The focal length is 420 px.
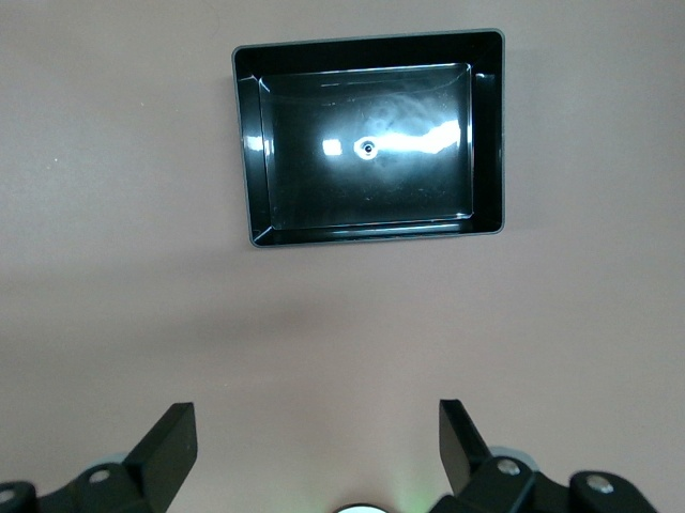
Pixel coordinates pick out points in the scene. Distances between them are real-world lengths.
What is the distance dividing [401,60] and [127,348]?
60.3cm

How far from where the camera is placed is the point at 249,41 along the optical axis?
578 millimetres

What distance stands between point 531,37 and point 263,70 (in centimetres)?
37.5

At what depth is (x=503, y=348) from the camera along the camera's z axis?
0.653m

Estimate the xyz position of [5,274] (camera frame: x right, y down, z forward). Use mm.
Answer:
(-528, 25, 639)

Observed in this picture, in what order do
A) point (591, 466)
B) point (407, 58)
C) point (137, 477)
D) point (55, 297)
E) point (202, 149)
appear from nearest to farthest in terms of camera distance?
point (137, 477) → point (407, 58) → point (202, 149) → point (55, 297) → point (591, 466)

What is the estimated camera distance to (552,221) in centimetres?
61.6

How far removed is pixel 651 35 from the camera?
56.8 centimetres

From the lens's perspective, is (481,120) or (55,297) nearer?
(481,120)

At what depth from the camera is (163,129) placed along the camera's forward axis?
59.8 centimetres

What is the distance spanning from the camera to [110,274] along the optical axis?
25.11 inches

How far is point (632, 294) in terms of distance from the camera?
24.95 inches

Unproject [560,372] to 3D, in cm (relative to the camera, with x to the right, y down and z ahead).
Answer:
(34.4, 18.3, 65.9)

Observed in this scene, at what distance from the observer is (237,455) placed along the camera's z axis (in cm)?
69.2

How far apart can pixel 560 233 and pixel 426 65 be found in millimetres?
316

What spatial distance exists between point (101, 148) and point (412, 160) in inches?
18.01

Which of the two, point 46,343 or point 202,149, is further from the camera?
point 46,343
